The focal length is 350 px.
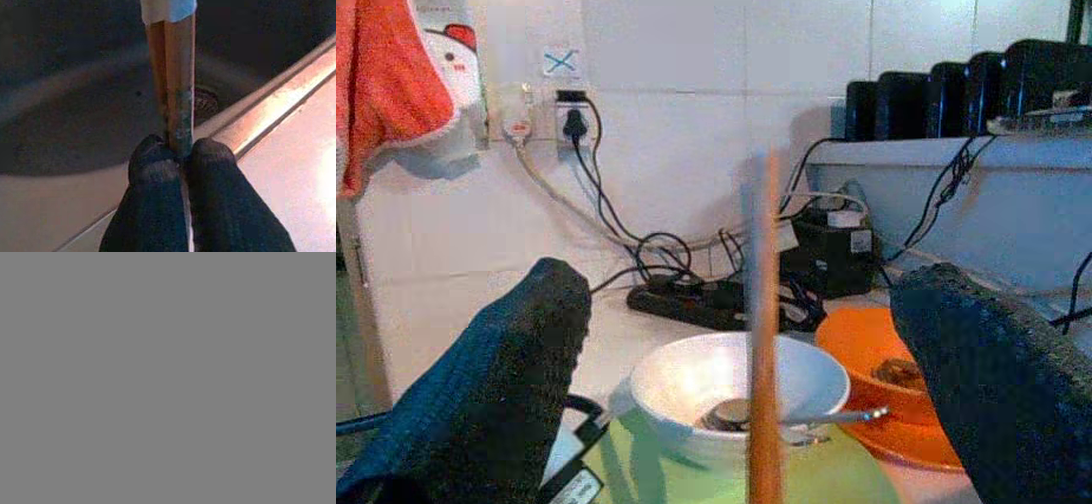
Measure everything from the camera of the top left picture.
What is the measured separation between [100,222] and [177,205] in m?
0.084

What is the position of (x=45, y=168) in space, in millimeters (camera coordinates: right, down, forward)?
(-150, 52, 413)

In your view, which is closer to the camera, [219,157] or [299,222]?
[219,157]

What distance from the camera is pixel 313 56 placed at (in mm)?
262

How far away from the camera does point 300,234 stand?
146mm

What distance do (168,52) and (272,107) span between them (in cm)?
14.3

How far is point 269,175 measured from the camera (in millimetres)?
169

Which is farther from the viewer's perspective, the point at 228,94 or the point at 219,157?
the point at 228,94

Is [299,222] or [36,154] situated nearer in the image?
[299,222]

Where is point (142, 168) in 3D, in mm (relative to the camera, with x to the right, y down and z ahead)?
(-6, 10, 82)

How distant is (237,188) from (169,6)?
4.1 centimetres

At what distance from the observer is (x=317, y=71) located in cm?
24.1

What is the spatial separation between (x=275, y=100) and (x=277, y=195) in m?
0.073

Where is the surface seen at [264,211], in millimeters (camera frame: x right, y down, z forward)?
(19, 17, 68)

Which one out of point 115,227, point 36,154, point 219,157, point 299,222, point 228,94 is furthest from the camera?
point 228,94

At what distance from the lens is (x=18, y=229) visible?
5.70 inches

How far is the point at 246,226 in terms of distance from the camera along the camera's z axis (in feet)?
0.210

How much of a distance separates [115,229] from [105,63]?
507 mm

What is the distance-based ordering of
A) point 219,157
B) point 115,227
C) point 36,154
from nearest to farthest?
point 115,227 → point 219,157 → point 36,154

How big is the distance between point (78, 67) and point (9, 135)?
147 mm

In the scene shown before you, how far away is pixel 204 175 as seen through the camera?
8.1 cm

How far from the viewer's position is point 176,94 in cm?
8.6

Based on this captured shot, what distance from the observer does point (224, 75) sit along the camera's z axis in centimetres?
57.3
